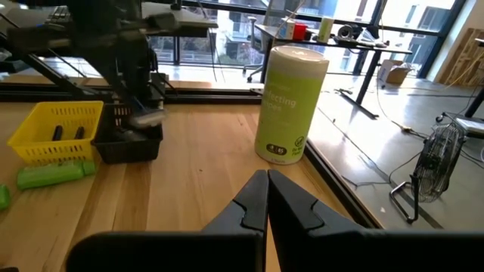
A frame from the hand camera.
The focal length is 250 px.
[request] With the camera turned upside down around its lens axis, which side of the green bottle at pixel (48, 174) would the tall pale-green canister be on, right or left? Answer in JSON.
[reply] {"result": "left"}
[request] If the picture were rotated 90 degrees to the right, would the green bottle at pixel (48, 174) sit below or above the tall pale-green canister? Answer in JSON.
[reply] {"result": "above"}
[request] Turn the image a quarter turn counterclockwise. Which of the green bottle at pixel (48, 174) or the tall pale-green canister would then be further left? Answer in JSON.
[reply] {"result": "the tall pale-green canister"}
